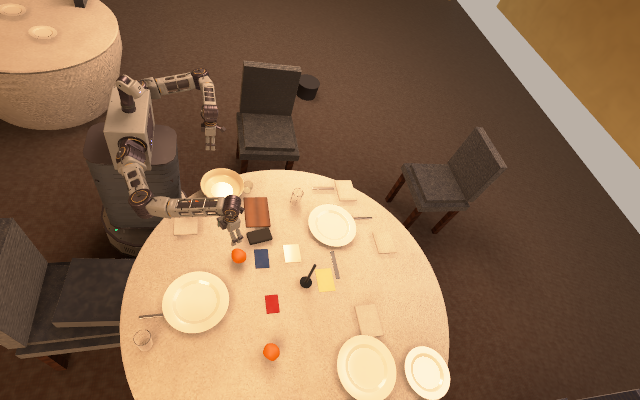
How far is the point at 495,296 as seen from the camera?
10.523ft

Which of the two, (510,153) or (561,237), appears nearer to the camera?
(561,237)

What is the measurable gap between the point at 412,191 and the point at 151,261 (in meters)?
2.09

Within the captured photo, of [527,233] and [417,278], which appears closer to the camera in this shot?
[417,278]

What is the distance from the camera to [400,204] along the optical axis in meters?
3.58

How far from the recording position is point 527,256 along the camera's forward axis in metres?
3.59

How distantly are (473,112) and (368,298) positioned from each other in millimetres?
3856

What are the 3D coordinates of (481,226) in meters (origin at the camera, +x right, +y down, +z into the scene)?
(1.669, 0.274, 3.679)

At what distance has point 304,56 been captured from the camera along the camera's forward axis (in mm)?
4700

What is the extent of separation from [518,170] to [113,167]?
435.1cm

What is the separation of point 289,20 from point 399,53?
1.70 metres

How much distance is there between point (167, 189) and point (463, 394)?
2535mm

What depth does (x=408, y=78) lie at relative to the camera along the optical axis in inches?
198.01

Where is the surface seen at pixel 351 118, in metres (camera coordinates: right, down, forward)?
(0.370, -0.958, 4.185)

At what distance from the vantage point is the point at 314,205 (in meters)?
2.35

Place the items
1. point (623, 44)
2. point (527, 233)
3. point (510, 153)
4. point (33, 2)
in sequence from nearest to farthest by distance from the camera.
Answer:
1. point (33, 2)
2. point (527, 233)
3. point (510, 153)
4. point (623, 44)

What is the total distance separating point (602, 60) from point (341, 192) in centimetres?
577.4

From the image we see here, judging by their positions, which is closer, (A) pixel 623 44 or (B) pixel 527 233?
(B) pixel 527 233

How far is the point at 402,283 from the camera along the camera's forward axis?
2.17 meters

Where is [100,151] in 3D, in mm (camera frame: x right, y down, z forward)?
(-1200, -265, 1946)

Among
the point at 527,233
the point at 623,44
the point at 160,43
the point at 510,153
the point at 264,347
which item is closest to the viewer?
the point at 264,347

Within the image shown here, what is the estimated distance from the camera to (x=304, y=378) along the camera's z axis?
5.646 feet

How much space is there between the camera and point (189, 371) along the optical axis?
1618mm
